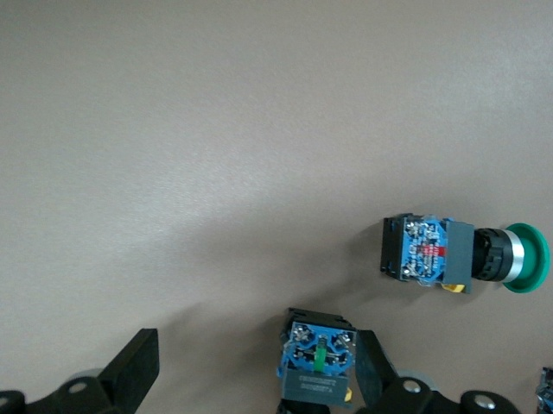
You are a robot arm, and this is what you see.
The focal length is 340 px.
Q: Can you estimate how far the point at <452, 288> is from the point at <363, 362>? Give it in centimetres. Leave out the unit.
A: 7.8
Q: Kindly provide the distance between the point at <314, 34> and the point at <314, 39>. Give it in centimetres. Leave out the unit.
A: 0.3
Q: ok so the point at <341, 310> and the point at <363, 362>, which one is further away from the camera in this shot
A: point at <341, 310>
